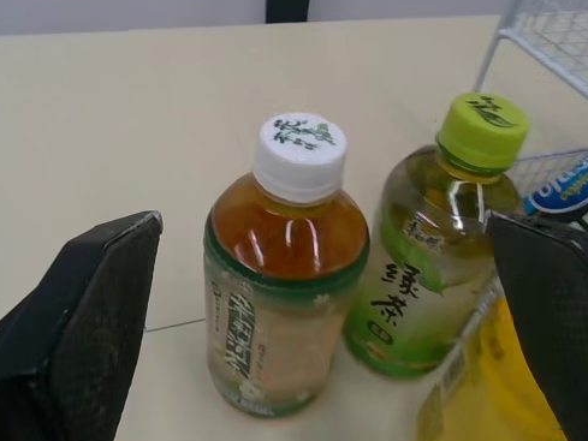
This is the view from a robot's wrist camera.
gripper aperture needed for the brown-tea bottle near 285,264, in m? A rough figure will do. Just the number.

0.06

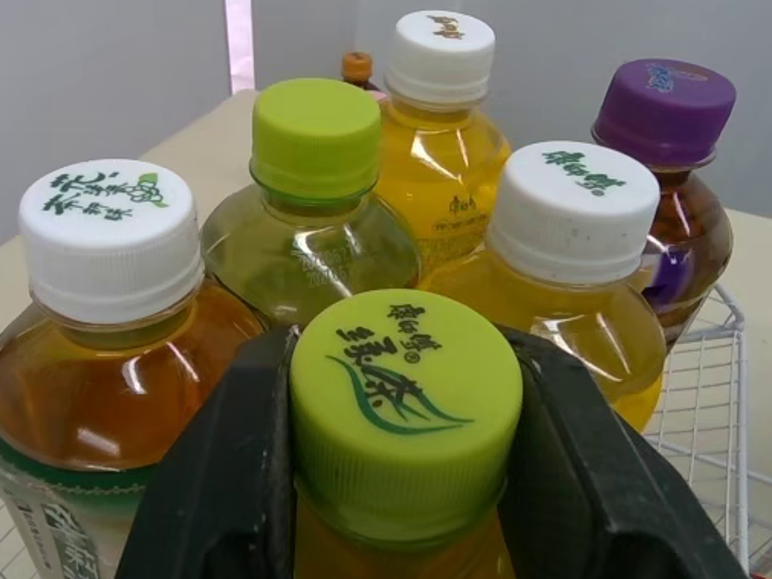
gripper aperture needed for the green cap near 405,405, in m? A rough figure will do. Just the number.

0.03

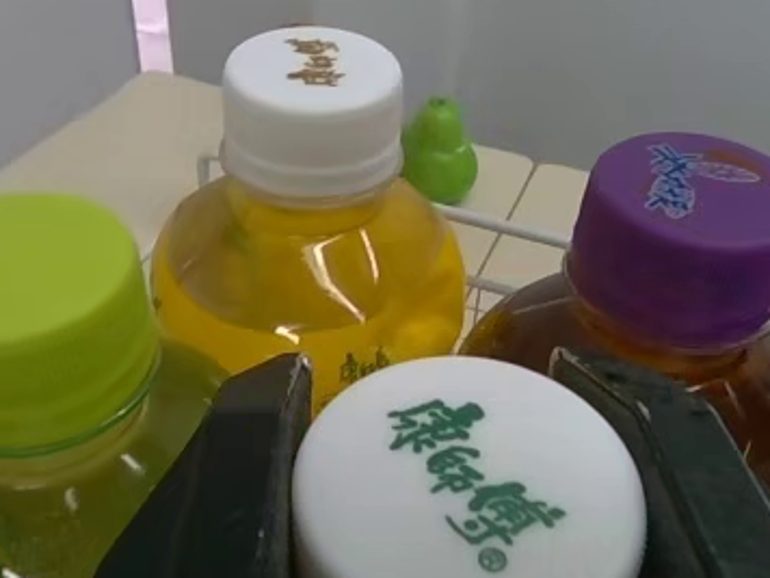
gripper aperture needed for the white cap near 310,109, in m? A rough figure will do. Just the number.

0.03

